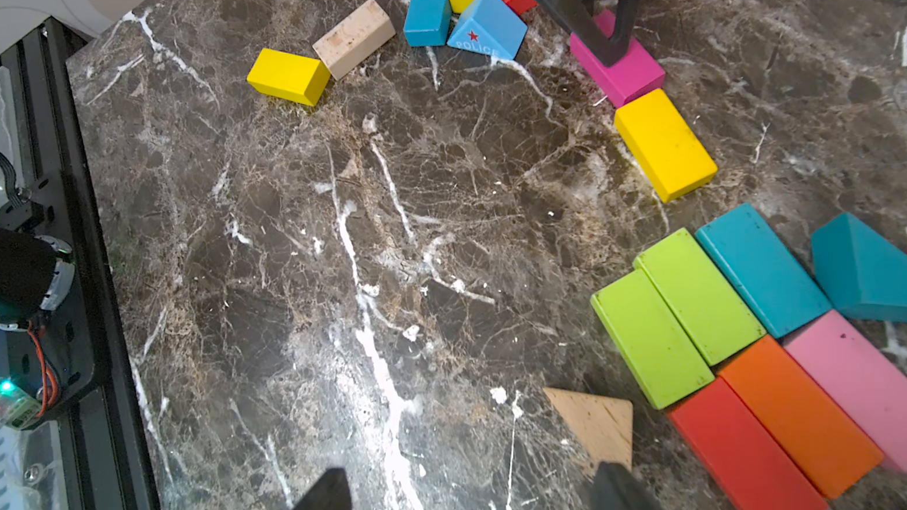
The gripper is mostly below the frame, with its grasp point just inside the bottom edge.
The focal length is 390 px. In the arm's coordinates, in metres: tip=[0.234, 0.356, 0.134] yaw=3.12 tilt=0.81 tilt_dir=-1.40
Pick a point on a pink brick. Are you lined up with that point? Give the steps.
Pink brick: pixel (871, 388)
Where the gripper would land if lowered straight down: (521, 443)
Offset right in the image ≈ 0.155 m
Offset up in the image ≈ 0.025 m
Image right, in the arm's axes = (cos(yaw), sin(yaw)) = (cos(3.12), sin(3.12)) = (-1.000, 0.022)
Image up, in the arm's axes = (-sin(yaw), cos(yaw)) = (-0.022, -1.000)
Move = offset right × image right + offset up × image up = 0.155 × (-1.000, 0.022) + 0.025 × (-0.022, -1.000) = (-0.156, -0.022) m
Target = tip + move = (0.234, 0.356) + (-0.156, -0.022) = (0.078, 0.334) m
Length of the move = √((-0.156)² + (-0.022)²) = 0.158 m
Lined up (within 0.02 m)? 0.158 ≥ 0.02, so no
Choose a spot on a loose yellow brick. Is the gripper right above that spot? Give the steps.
Loose yellow brick: pixel (286, 76)
Where the gripper would land if lowered straight down: (521, 443)
Offset right in the image ≈ -0.171 m
Offset up in the image ≈ 0.243 m
Image right, in the arm's axes = (cos(yaw), sin(yaw)) = (cos(3.12), sin(3.12)) = (-1.000, 0.022)
Image up, in the arm's axes = (-sin(yaw), cos(yaw)) = (-0.022, -1.000)
Move = offset right × image right + offset up × image up = -0.171 × (-1.000, 0.022) + 0.243 × (-0.022, -1.000) = (0.166, -0.247) m
Target = tip + move = (0.234, 0.356) + (0.166, -0.247) = (0.400, 0.109) m
Length of the move = √(0.166² + (-0.247)²) = 0.298 m
Lined up (within 0.02 m)? 0.298 ≥ 0.02, so no
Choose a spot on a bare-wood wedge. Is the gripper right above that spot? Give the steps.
Bare-wood wedge: pixel (596, 418)
Where the gripper would land if lowered straight down: (521, 443)
Offset right in the image ≈ 0.038 m
Offset up in the image ≈ 0.013 m
Image right, in the arm's axes = (cos(yaw), sin(yaw)) = (cos(3.12), sin(3.12)) = (-1.000, 0.022)
Image up, in the arm's axes = (-sin(yaw), cos(yaw)) = (-0.022, -1.000)
Move = offset right × image right + offset up × image up = 0.038 × (-1.000, 0.022) + 0.013 × (-0.022, -1.000) = (-0.038, -0.012) m
Target = tip + move = (0.234, 0.356) + (-0.038, -0.012) = (0.196, 0.344) m
Length of the move = √((-0.038)² + (-0.012)²) = 0.040 m
Lined up (within 0.02 m)? 0.040 ≥ 0.02, so no
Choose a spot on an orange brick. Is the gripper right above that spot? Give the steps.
Orange brick: pixel (802, 416)
Where the gripper would land if lowered straight down: (521, 443)
Offset right in the image ≈ 0.126 m
Offset up in the image ≈ 0.015 m
Image right, in the arm's axes = (cos(yaw), sin(yaw)) = (cos(3.12), sin(3.12)) = (-1.000, 0.022)
Image up, in the arm's axes = (-sin(yaw), cos(yaw)) = (-0.022, -1.000)
Move = offset right × image right + offset up × image up = 0.126 × (-1.000, 0.022) + 0.015 × (-0.022, -1.000) = (-0.126, -0.012) m
Target = tip + move = (0.234, 0.356) + (-0.126, -0.012) = (0.108, 0.344) m
Length of the move = √((-0.126)² + (-0.012)²) = 0.127 m
Lined up (within 0.02 m)? 0.127 ≥ 0.02, so no
